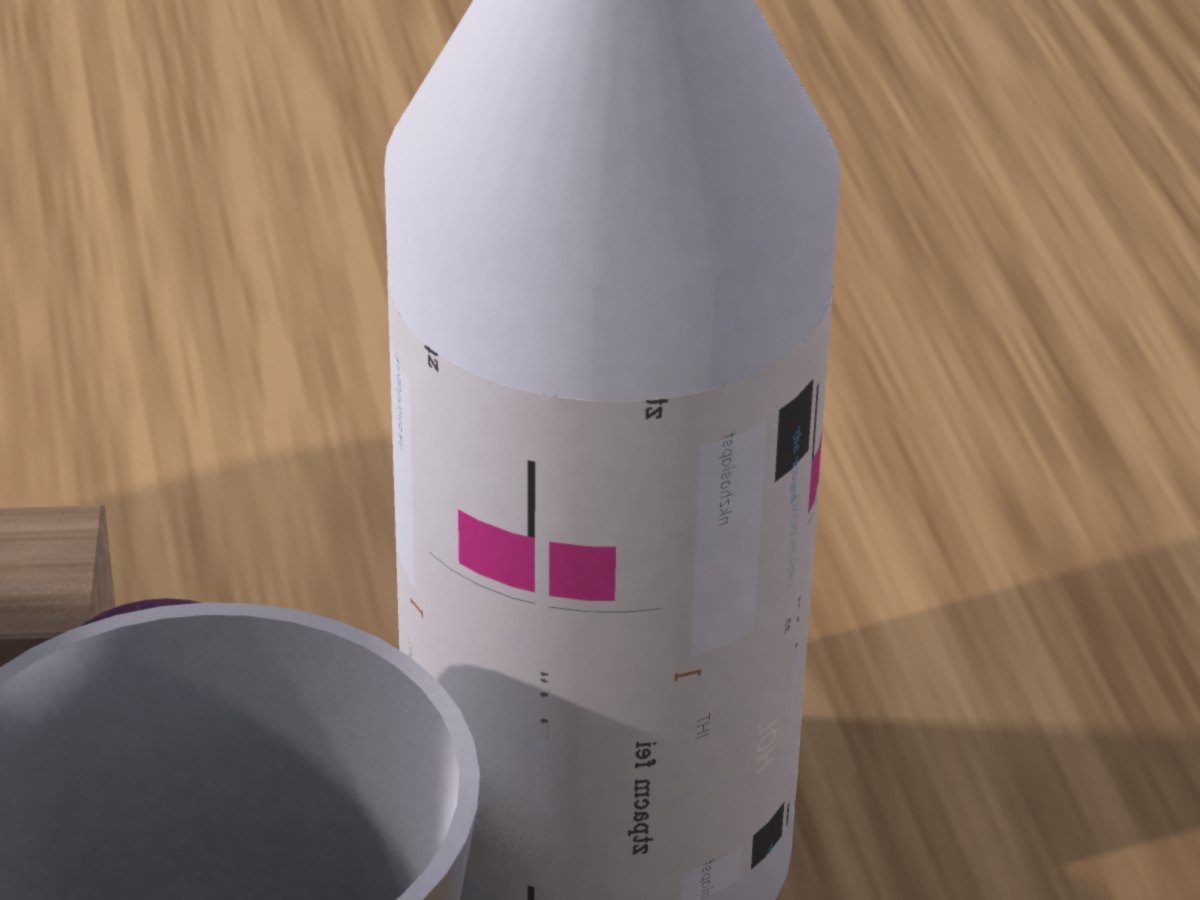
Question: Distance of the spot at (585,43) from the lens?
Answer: 0.439m

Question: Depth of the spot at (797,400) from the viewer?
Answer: 0.475m

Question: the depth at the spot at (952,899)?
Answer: 0.546m

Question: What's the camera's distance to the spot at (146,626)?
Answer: 0.474m

